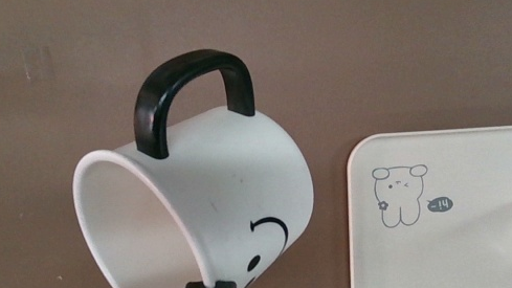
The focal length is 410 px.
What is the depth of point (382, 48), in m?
0.398
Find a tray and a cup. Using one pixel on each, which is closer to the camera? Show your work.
Tray: at (439, 270), depth ≈ 42.3 cm
Cup: at (208, 211), depth ≈ 14.4 cm
Comparison: 14.4 < 42.3
Closer: cup
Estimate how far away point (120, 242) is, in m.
0.193
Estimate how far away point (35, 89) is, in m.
0.364
